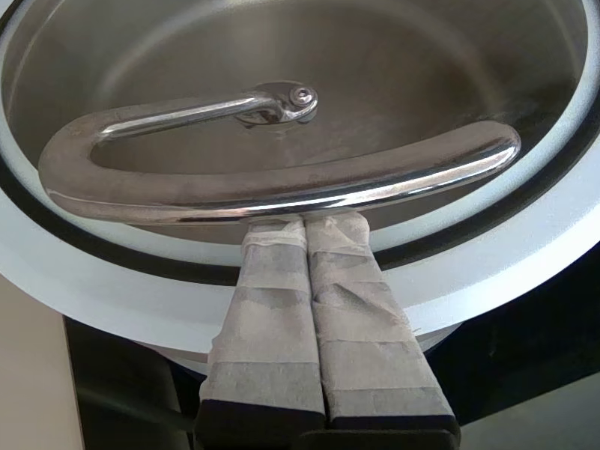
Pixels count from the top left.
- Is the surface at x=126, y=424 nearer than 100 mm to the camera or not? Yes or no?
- No
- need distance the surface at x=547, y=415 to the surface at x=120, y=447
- 250 mm
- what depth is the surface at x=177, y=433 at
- 288 mm
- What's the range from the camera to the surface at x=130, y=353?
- 309 mm
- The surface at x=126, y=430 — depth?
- 288 mm
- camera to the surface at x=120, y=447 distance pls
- 284 mm
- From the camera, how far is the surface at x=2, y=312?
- 323 mm
